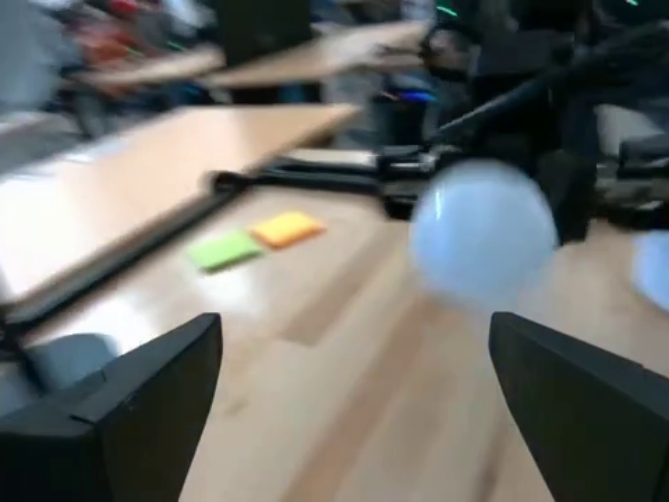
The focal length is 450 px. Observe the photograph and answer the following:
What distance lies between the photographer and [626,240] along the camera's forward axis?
0.536 meters

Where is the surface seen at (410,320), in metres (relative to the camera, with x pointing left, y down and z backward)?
(-0.076, 0.070, -0.459)

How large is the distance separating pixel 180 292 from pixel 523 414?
0.526 m

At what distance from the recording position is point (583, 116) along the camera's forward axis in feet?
0.885

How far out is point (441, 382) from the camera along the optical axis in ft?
1.245

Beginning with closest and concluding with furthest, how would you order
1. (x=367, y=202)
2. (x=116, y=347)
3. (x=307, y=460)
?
(x=307, y=460) → (x=116, y=347) → (x=367, y=202)

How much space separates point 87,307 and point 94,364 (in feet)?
0.577

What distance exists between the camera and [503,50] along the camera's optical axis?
0.935 ft

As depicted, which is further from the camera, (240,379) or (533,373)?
(240,379)

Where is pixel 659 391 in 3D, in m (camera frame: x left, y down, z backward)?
(-0.048, 0.021, -0.068)

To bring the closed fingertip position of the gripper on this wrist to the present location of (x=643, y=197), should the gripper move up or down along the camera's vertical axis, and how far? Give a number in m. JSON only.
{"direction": "up", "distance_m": 0.051}

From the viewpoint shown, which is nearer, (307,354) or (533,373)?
(533,373)

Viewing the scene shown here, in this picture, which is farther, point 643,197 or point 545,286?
point 545,286

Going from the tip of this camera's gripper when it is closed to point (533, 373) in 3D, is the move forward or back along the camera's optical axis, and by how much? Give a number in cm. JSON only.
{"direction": "back", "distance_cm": 2.0}

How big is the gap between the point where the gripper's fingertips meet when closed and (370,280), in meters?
0.424

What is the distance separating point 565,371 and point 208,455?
1.068 feet

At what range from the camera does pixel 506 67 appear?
0.275 m

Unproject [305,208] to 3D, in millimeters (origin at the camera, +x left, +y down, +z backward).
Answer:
(48, -70, -750)

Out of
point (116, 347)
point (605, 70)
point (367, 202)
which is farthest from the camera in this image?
point (367, 202)

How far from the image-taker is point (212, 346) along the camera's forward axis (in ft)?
0.319

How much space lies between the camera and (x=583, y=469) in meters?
0.077

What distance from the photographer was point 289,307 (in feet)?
1.660

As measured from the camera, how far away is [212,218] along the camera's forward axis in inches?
30.06

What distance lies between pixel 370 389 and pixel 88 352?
277 mm

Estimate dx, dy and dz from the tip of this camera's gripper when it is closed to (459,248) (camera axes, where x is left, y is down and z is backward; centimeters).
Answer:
(-4.8, -2.1, -9.3)

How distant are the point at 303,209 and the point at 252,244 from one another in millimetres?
127

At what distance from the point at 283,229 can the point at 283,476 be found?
40.7cm
